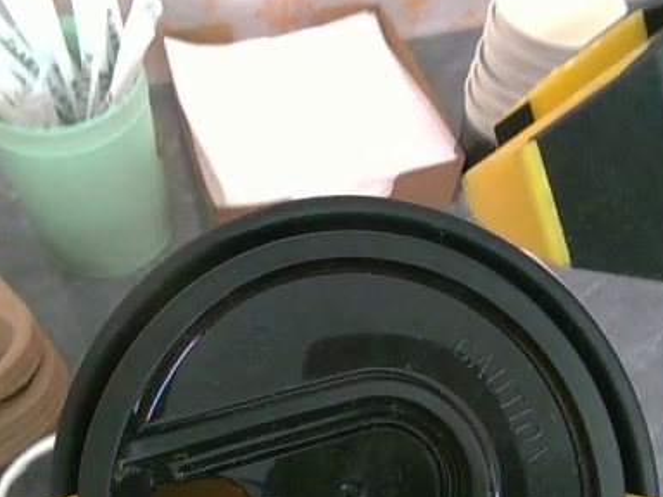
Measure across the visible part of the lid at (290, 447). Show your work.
Real size ≈ 7.9 cm
Opposite edges: (63, 447), (648, 447)
Apparent size = 648 − 63 = 585 px
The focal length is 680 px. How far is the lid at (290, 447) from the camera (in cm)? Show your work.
Distance = focal length × real size ÷ apparent size = 680 × 7.9 ÷ 585 = 9.2 cm
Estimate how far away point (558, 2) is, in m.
0.453
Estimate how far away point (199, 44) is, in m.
0.651
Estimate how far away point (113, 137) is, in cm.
42.1
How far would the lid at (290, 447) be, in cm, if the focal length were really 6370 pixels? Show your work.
Distance = focal length × real size ÷ apparent size = 6370 × 7.9 ÷ 585 = 86.0 cm
